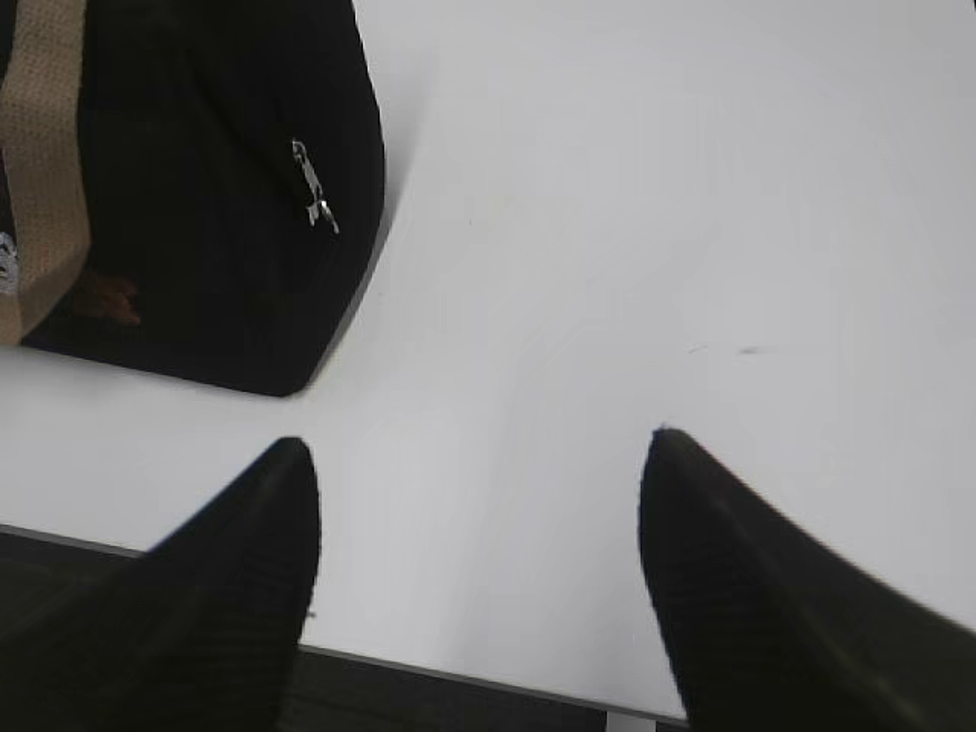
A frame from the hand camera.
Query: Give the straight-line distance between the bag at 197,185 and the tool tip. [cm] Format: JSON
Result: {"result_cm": 21.1}
